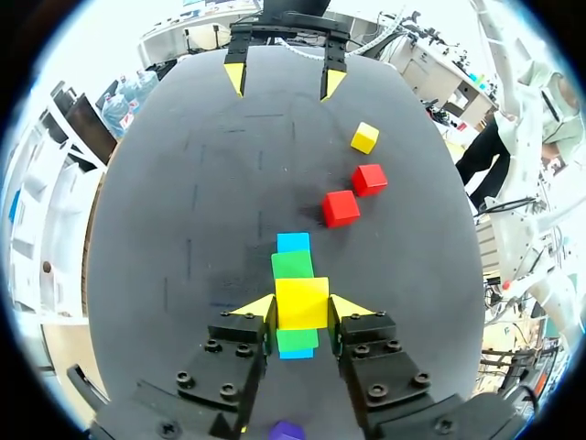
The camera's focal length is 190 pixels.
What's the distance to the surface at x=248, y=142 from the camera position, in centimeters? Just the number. 24.8
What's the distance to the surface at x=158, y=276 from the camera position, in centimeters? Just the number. 17.7
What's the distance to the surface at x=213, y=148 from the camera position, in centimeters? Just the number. 24.0
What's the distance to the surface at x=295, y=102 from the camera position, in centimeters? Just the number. 28.9
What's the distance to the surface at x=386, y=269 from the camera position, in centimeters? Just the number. 21.5
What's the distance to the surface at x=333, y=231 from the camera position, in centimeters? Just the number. 22.2
